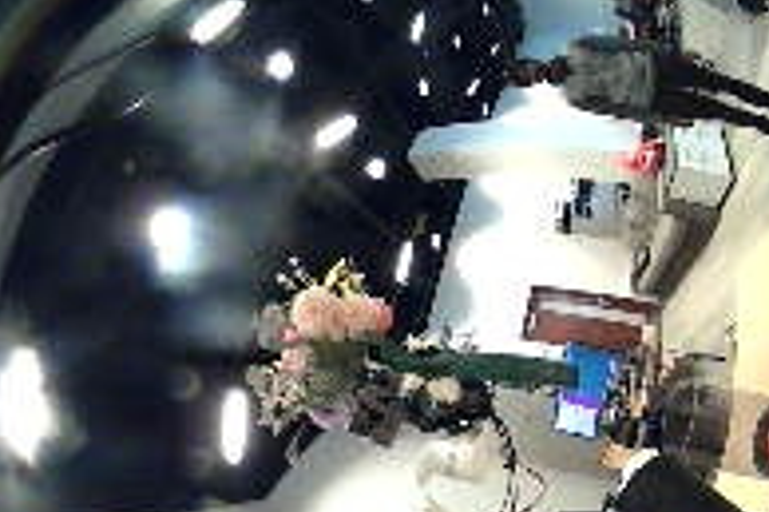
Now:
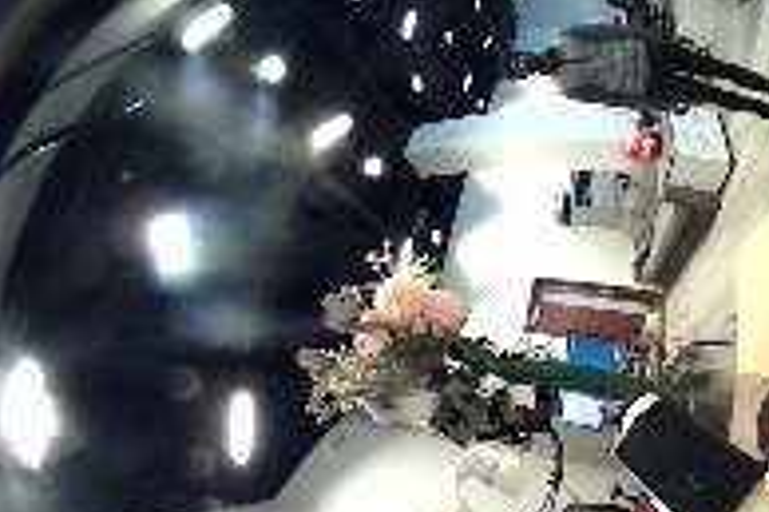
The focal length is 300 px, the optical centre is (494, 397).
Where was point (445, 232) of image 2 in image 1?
[445, 236]
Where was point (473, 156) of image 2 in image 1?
[476, 162]
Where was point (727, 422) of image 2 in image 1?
[723, 438]
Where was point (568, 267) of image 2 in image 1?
[567, 275]
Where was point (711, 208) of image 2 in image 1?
[711, 222]
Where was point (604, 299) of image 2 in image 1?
[601, 309]
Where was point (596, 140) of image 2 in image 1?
[599, 150]
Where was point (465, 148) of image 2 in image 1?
[468, 153]
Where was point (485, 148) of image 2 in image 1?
[488, 154]
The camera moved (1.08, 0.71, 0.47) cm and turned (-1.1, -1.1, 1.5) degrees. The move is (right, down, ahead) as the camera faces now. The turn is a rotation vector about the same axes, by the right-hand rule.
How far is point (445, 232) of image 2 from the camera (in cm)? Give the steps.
Same point in image 1: (445, 236)
Lens distortion: too large to triangulate
Depth by eye ≈ 528.1 cm
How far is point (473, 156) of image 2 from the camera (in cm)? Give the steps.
Same point in image 1: (476, 162)
Lens distortion: too large to triangulate
Depth by eye ≈ 365.9 cm
